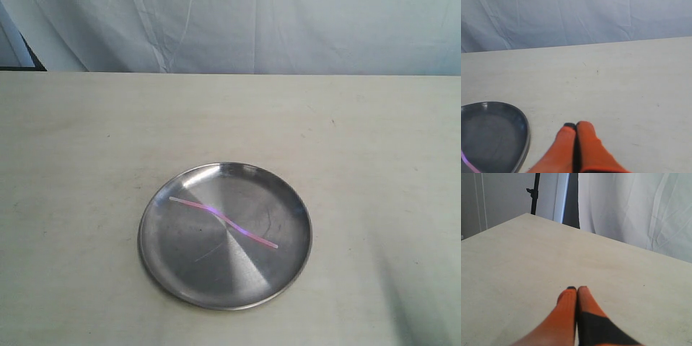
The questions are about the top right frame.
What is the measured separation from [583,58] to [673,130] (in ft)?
1.081

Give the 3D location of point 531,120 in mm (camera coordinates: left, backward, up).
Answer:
(86, -415, -66)

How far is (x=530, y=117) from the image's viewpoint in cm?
42.5

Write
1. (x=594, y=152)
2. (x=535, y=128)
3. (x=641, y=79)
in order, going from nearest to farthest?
(x=594, y=152), (x=535, y=128), (x=641, y=79)

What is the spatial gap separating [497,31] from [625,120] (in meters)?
0.718

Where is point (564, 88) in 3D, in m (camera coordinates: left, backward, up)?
(0.028, -0.493, -0.003)

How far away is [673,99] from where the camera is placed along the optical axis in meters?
0.400

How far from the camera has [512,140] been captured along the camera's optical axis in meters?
0.378

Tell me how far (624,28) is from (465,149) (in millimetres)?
588

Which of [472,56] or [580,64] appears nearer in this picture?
[580,64]

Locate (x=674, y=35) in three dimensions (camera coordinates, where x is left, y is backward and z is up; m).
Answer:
(-0.320, -0.701, 0.169)

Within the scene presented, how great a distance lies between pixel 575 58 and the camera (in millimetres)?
607

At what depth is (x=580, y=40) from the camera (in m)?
0.802

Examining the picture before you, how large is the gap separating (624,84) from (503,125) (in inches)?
10.34

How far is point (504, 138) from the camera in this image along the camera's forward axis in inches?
15.24

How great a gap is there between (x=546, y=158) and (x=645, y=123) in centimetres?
31.0

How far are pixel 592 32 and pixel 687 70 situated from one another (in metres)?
0.386

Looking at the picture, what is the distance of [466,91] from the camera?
1.818 ft

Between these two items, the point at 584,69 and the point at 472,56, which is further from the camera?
the point at 472,56

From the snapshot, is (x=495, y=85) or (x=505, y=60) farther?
(x=505, y=60)

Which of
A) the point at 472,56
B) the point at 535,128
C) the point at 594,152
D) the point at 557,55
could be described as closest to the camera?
the point at 594,152

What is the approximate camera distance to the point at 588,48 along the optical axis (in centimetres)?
65.6

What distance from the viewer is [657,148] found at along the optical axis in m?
0.318
